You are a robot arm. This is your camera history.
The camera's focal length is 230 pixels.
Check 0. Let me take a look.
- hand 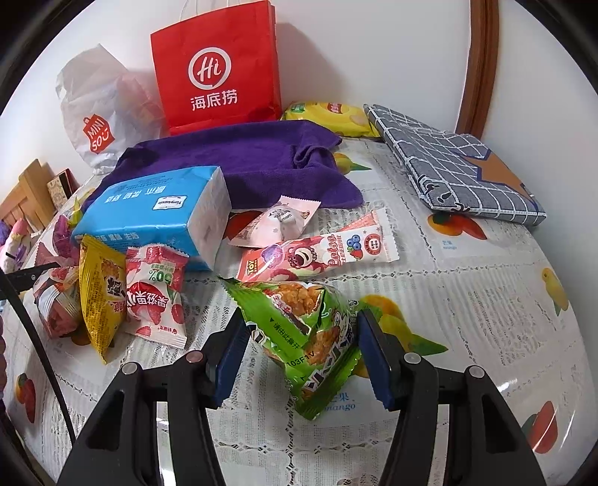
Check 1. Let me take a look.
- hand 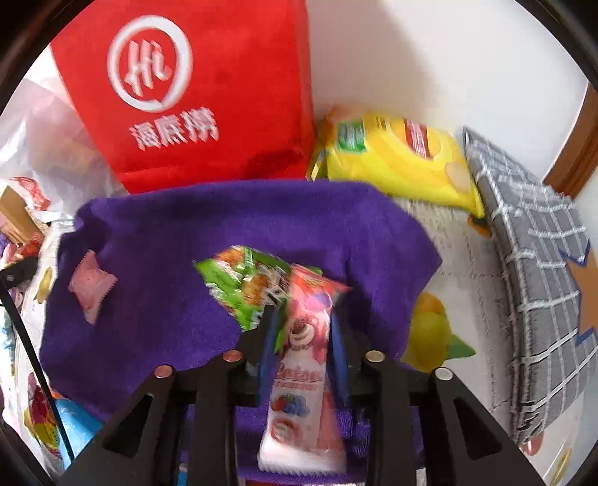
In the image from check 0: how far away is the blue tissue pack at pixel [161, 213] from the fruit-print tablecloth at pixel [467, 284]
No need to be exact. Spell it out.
ten inches
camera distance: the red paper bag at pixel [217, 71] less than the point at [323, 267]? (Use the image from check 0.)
no
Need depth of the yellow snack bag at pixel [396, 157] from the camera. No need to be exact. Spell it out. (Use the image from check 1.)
seven inches
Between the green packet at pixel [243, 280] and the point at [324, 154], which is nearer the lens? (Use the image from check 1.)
the green packet at pixel [243, 280]
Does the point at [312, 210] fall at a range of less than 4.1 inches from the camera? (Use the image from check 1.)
no
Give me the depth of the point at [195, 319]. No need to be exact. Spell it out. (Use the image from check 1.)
six inches
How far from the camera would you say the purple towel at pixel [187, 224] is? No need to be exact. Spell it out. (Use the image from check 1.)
eight inches
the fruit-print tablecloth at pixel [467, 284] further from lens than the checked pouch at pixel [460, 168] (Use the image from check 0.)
no
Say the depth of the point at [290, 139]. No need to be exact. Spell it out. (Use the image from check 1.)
six inches
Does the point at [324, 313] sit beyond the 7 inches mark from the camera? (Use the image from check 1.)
no
